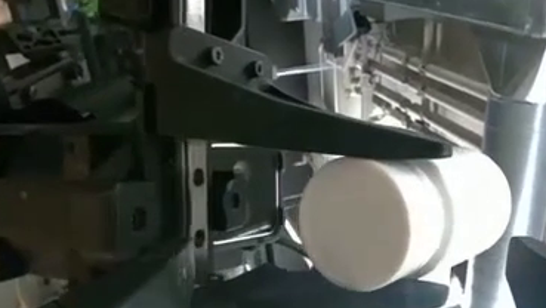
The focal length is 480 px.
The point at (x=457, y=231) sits 12.4 centimetres from the camera.
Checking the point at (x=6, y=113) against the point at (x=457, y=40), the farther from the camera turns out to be the point at (x=457, y=40).
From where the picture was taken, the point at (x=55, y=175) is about 16.0 centimetres away.
